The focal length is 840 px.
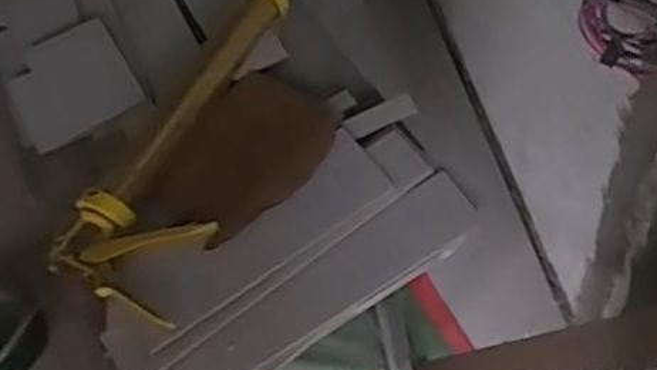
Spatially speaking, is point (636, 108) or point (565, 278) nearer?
point (636, 108)

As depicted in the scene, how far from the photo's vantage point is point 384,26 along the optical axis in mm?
2112

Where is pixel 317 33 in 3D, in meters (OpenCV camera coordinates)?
(-0.013, -0.197, 1.095)

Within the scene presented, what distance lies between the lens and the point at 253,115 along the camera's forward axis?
1.050 metres

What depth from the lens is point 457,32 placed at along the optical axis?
75.28 inches

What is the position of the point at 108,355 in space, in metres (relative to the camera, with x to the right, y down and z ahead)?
(-0.225, 0.177, 0.926)

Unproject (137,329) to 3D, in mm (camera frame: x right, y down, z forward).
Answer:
(-196, 150, 920)

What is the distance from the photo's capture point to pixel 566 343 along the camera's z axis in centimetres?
112.7

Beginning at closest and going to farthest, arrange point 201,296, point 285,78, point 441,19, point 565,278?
point 201,296 → point 285,78 → point 565,278 → point 441,19

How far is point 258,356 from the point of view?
90.6cm

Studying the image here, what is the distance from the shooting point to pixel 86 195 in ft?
3.139

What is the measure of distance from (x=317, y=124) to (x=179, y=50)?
251 mm

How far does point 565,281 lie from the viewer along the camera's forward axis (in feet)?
5.147

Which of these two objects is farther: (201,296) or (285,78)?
(285,78)

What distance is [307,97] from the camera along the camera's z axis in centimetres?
108.6

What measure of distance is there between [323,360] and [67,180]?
76.2 cm

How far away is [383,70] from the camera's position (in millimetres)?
2073

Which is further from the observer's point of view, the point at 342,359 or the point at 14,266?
the point at 342,359

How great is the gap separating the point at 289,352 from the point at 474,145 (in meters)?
0.931

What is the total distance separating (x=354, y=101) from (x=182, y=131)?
213 mm

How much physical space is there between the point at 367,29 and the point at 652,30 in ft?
4.604

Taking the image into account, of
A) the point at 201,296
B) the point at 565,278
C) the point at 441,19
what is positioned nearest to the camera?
the point at 201,296

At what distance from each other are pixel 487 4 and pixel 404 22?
0.441m
